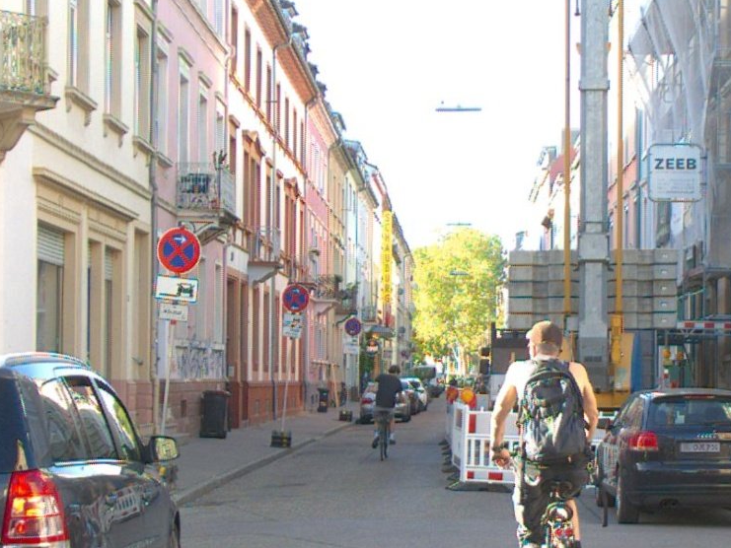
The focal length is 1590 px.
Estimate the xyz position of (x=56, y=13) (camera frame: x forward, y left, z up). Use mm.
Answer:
(23908, 4479, 3609)

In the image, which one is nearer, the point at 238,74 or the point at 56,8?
the point at 56,8

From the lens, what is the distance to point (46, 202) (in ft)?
75.6

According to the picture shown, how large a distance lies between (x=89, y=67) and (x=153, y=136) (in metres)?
5.28

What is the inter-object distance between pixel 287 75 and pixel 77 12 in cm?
2929

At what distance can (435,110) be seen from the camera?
154ft

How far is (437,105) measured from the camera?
46839 mm

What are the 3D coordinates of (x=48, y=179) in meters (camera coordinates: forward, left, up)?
(22.95, 4.44, 1.25)

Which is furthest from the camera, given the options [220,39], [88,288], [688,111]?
[220,39]

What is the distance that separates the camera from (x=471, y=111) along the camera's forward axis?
154ft

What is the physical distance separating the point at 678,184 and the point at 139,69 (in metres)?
10.8

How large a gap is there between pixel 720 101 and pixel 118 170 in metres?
15.2

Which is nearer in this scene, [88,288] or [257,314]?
[88,288]

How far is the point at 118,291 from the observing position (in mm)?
28567

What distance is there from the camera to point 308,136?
6166 centimetres

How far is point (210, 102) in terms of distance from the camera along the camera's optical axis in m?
38.1

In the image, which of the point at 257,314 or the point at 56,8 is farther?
the point at 257,314

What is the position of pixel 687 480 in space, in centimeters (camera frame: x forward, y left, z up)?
(1633, -334, -205)

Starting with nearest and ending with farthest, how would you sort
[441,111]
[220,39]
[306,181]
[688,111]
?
[688,111] → [220,39] → [441,111] → [306,181]

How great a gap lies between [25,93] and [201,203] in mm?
12910

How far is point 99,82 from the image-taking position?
26.6m

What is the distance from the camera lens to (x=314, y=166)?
213ft

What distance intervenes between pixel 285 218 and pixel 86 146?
2903 cm
